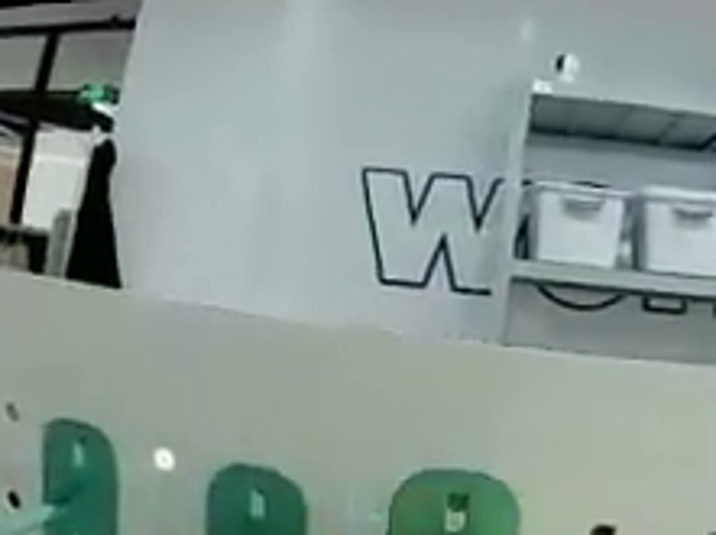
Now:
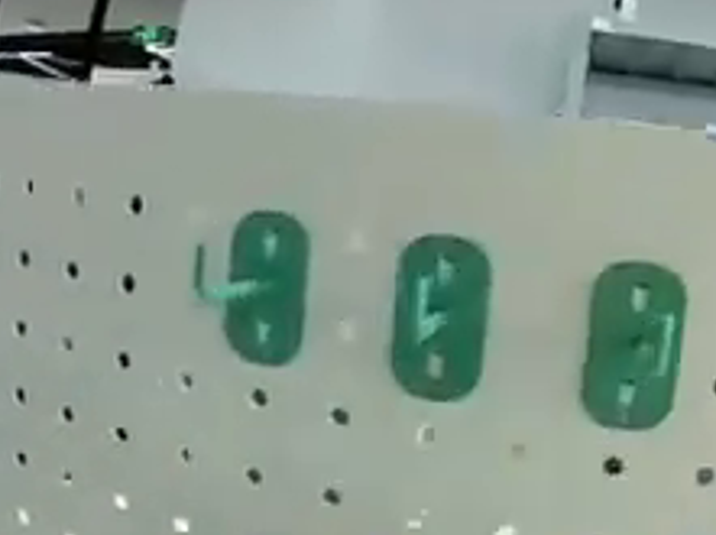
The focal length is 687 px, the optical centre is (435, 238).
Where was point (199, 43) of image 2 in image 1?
[142, 106]
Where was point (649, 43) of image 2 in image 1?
[592, 105]
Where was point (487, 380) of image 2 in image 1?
out of view
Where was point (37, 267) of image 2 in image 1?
out of view
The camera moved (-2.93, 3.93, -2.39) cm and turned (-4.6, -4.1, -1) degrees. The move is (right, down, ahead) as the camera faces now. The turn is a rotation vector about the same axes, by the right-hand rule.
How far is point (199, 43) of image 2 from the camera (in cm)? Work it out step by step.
In image 1: (142, 106)
Lens distortion: too large to triangulate
Estimated depth ≈ 272.9 cm
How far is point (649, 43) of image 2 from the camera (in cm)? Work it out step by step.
In image 1: (592, 105)
Lens distortion: too large to triangulate
Estimated depth ≈ 210.5 cm
